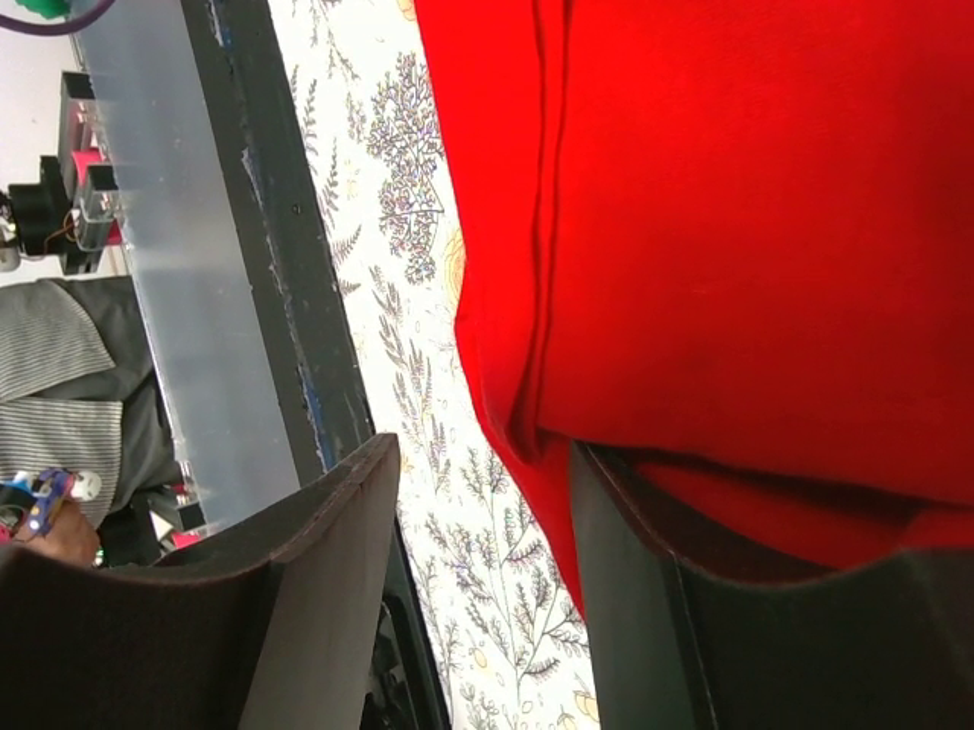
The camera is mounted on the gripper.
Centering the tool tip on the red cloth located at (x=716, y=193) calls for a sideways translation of 0.038 metres right.
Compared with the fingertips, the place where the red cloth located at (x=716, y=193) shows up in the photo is higher.
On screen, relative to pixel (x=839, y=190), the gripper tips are lower.
